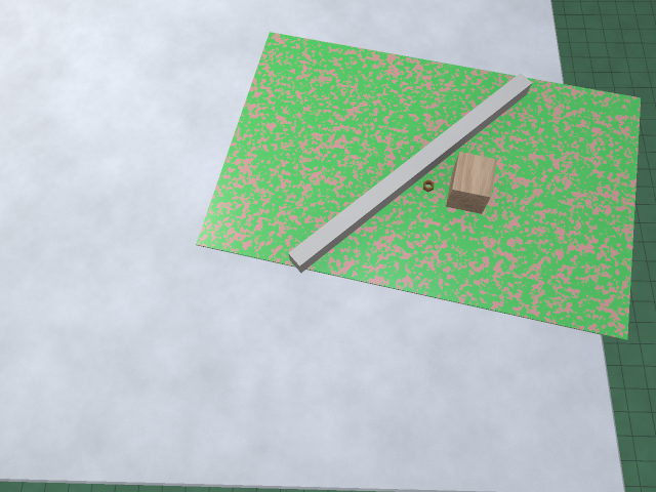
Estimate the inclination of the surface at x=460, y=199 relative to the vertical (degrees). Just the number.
0
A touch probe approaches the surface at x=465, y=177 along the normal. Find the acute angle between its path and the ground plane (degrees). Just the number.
90
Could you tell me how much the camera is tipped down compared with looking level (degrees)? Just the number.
68
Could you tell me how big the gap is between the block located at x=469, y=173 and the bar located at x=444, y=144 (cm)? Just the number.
1.4
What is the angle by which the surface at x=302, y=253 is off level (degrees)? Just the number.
1
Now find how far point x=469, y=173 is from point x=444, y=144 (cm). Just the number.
4.7
